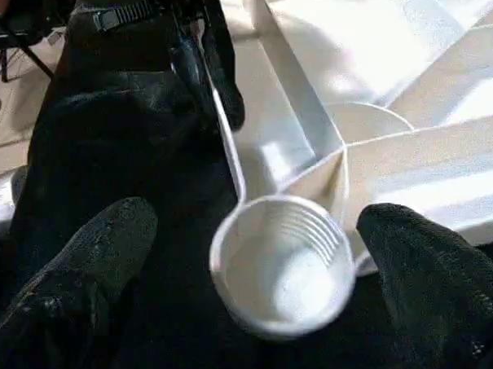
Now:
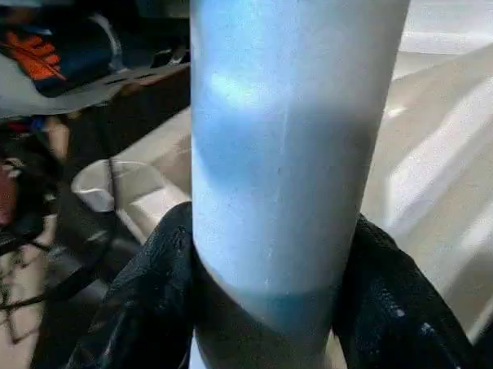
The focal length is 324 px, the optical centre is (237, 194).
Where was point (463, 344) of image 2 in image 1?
on the gripper
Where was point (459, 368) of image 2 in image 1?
on the gripper
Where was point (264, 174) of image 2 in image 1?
out of view
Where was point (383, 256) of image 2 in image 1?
on the gripper
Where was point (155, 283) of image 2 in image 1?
on the gripper
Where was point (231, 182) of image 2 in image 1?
out of view
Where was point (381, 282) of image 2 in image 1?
on the gripper
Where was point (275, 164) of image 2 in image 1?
out of view
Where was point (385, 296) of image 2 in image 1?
on the gripper
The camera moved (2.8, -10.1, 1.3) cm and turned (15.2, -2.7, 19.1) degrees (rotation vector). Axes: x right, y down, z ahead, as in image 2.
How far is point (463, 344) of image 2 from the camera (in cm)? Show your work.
Match in image 1: it moves with the camera, so can't triangulate
Depth: about 5.7 cm
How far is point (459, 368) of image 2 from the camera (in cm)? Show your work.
Match in image 1: it moves with the camera, so can't triangulate
Depth: about 5.3 cm
